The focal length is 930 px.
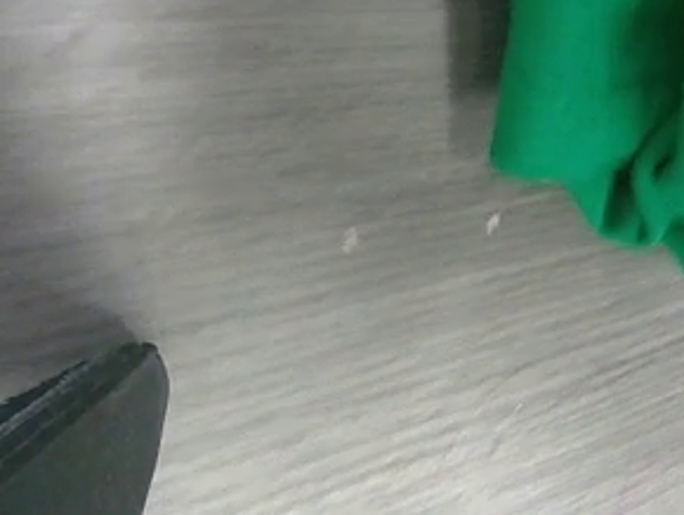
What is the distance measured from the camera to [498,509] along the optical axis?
0.734ft

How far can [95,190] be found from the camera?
0.14 m

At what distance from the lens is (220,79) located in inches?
5.80

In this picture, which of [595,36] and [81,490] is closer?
[81,490]

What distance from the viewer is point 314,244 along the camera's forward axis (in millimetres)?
168

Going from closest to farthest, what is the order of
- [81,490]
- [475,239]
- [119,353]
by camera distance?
[81,490] → [119,353] → [475,239]

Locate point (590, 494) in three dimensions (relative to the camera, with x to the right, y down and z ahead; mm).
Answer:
(67, 64, 244)

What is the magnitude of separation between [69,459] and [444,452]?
0.11 m

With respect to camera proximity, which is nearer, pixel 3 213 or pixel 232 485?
pixel 3 213

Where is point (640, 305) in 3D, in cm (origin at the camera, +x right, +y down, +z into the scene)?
(7.5, 1.2, 22.6)

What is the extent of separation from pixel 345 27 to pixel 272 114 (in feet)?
0.06

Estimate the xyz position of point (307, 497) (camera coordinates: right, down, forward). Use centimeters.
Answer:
(-0.6, 4.8, 18.9)

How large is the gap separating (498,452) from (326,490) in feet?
0.15

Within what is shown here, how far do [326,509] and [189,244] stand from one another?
0.07m

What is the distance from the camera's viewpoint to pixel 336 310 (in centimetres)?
17.5

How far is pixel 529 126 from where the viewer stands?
0.16m

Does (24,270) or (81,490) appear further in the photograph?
(24,270)

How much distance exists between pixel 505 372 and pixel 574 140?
65 millimetres

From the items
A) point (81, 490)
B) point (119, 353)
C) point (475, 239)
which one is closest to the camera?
point (81, 490)

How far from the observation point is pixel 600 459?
0.788 ft

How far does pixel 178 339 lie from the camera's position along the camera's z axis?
16.0cm

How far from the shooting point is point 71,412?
117 mm

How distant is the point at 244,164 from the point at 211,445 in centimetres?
5.2
